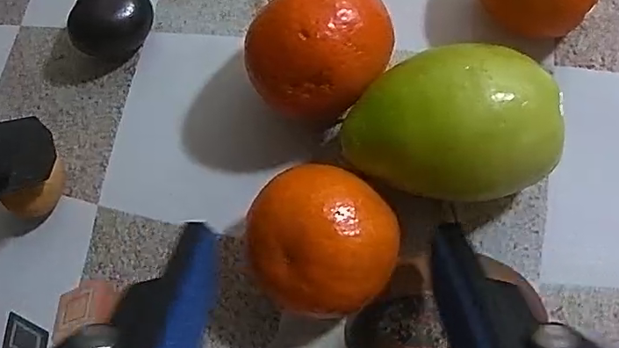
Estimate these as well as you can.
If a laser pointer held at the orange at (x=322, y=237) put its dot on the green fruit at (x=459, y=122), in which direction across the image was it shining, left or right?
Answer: right
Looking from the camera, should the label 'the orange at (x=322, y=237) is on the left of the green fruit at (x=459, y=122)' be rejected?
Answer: no
